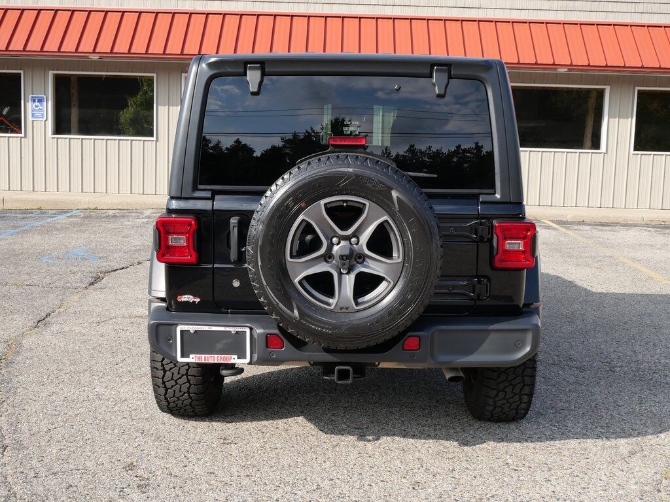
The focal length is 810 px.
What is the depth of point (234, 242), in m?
3.545
